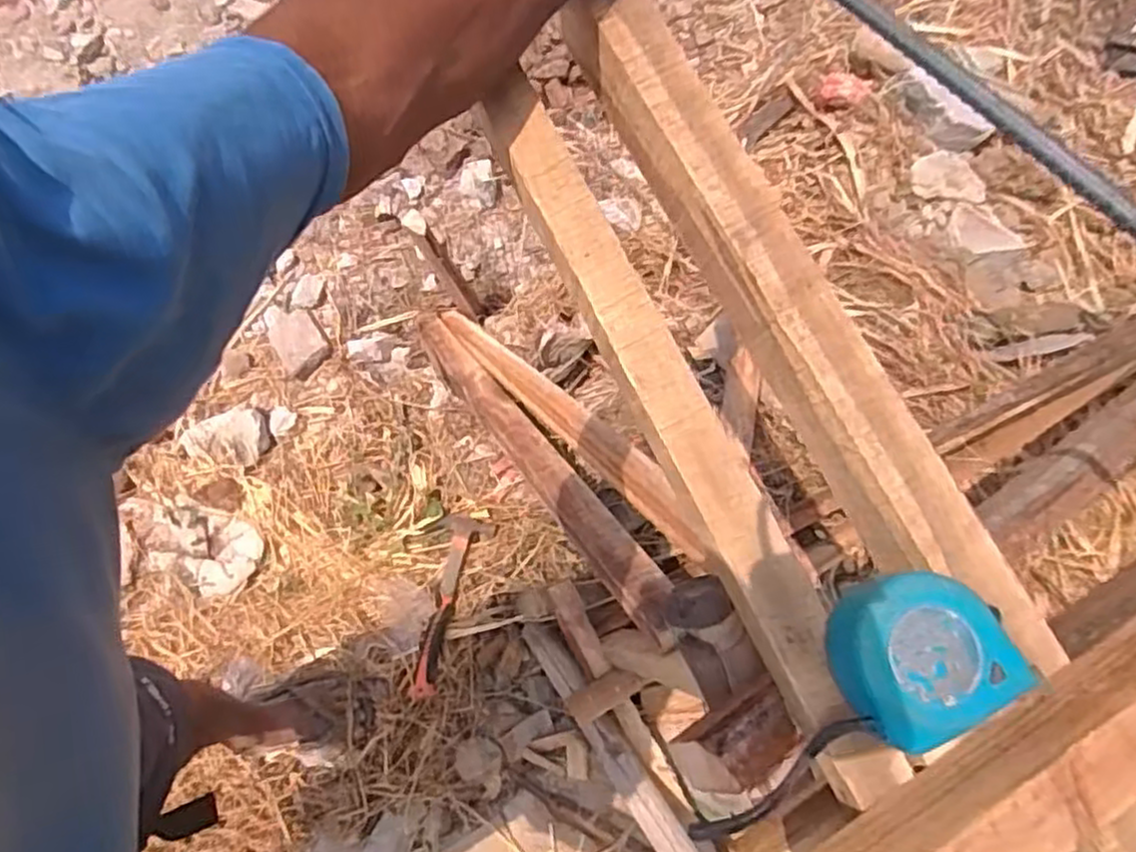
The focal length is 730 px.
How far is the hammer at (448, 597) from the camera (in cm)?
130.1
